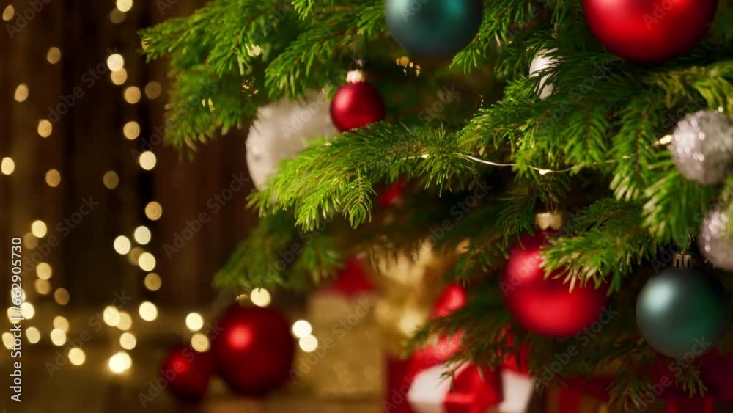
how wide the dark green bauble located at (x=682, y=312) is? Best guess: 6.1 cm.
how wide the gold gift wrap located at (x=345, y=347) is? Best guess: 12.4 cm.
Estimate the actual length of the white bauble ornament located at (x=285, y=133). Somewhere around 9.6 cm.
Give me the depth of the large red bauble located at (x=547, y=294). Approximately 90.8 cm.
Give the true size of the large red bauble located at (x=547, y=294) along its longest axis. My estimate is 7.5 cm.
